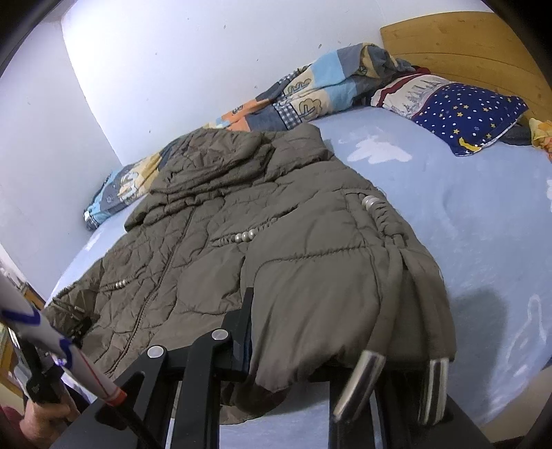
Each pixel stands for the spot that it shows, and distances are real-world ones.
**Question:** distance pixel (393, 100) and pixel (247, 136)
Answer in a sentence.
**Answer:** My estimate is 20.6 in.

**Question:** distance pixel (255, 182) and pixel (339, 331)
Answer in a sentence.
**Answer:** My estimate is 12.6 in.

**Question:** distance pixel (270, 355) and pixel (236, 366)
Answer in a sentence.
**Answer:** My estimate is 0.5 in.

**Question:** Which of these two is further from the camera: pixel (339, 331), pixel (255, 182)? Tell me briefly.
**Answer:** Farther: pixel (255, 182)

